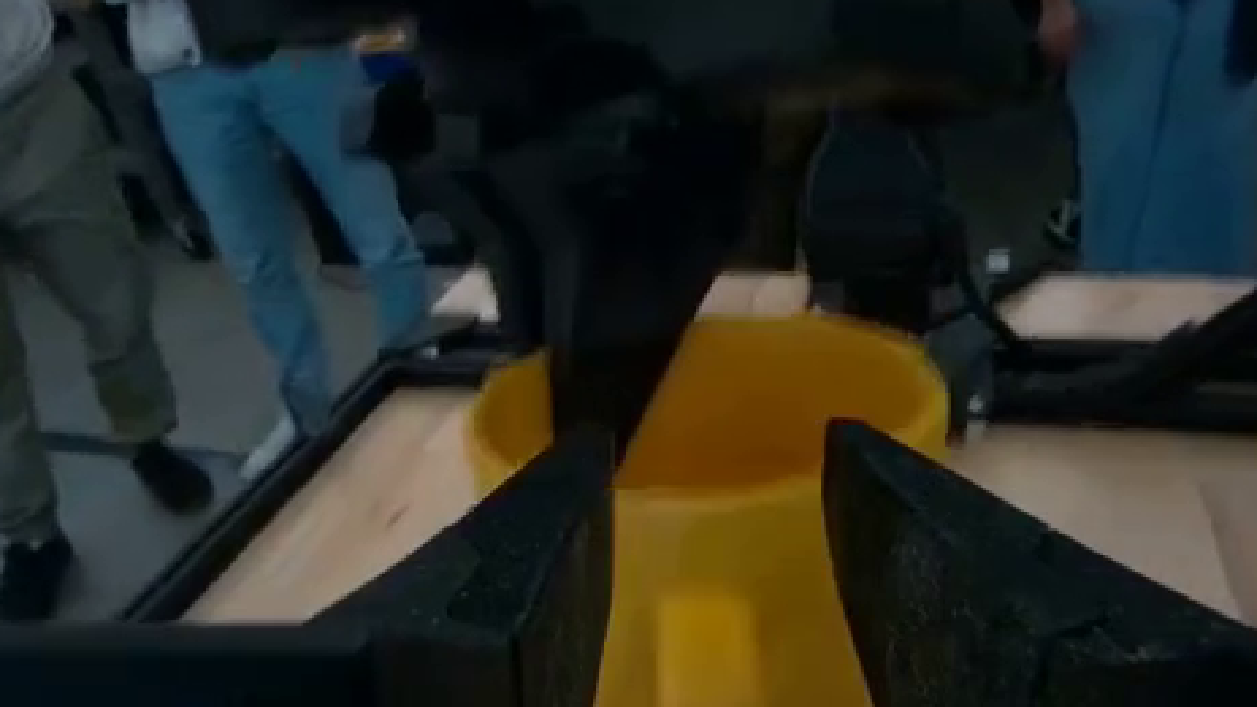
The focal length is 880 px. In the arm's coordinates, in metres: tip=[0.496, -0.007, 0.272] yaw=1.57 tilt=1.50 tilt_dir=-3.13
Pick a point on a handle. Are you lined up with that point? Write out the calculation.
Handle: at (711, 683)
Going straight down, the gripper lands at: (752, 655)
Gap right in the image ≈ -0.006 m
Gap up in the image ≈ -0.003 m
Image right, in the arm's axes = (cos(yaw), sin(yaw)) = (cos(1.57), sin(1.57)) = (0.001, 1.000)
Image up, in the arm's axes = (-sin(yaw), cos(yaw)) = (-1.000, 0.001)
Move = gap right × image right + gap up × image up = -0.006 × (0.001, 1.000) + (-0.003) × (-1.000, 0.001) = (0.003, -0.006) m
Target = tip + move = (0.496, -0.007) + (0.003, -0.006) = (0.499, -0.013) m
Length of the move = √(0.003² + (-0.006)²) = 0.007 m
Lined up (within 0.02 m)? 0.007 < 0.02, so yes
